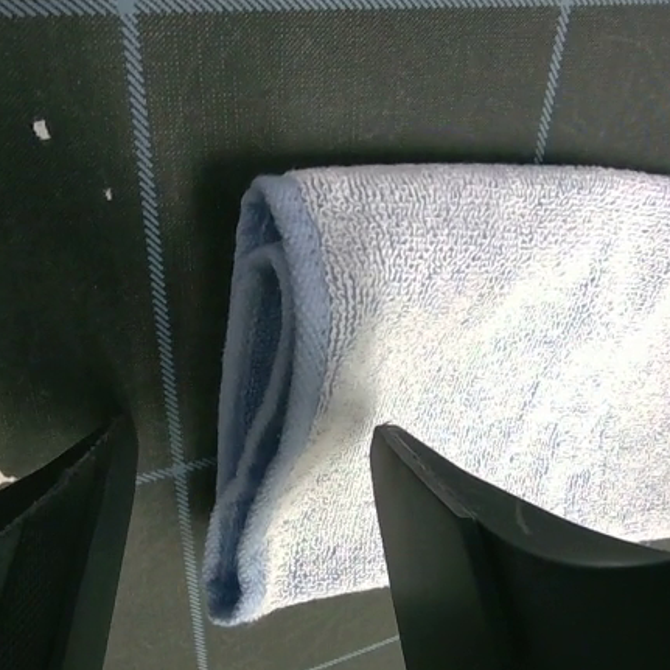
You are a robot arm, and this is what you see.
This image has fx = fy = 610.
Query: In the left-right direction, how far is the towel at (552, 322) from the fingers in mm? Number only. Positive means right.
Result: +81
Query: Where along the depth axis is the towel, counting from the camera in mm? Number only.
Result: 164
